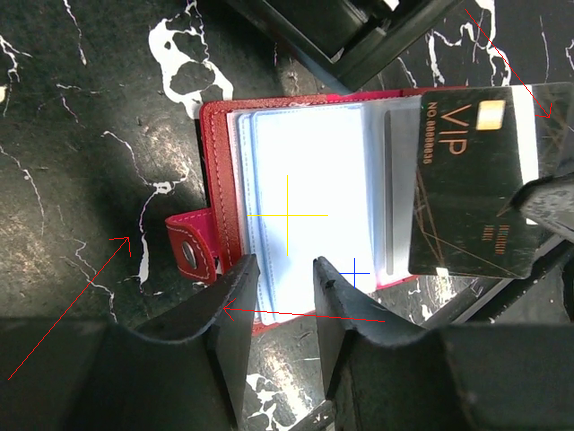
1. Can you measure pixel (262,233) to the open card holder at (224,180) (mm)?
I'd say 27 mm.
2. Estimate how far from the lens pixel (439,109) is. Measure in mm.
About 136 mm.
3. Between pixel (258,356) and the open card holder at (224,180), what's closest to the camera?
Looks like the open card holder at (224,180).
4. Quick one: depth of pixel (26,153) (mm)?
I'd estimate 115 mm.
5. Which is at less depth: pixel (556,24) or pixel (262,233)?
Looks like pixel (262,233).
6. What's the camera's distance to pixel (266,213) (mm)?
The camera is 146 mm from pixel (266,213).
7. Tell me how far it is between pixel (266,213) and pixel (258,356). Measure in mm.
roughly 76 mm
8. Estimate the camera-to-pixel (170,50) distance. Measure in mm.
I'd estimate 129 mm.
